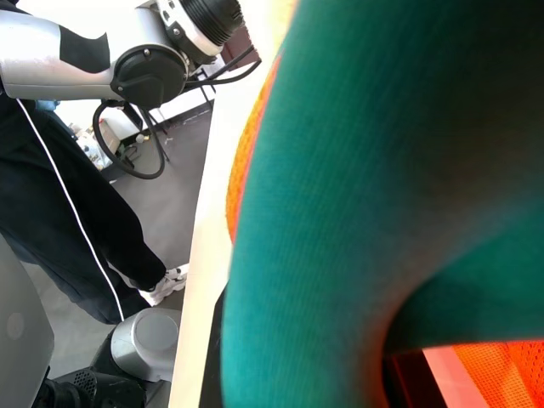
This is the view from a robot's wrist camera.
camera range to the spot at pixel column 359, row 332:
54 millimeters.
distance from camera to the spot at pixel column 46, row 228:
838 millimeters.
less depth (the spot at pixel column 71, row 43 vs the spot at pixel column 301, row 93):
The spot at pixel column 301, row 93.
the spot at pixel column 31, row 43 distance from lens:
268 millimeters.
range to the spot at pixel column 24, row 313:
234 millimeters.
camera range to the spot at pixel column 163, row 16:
278 millimeters.
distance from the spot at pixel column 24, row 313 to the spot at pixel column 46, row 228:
717 millimeters.
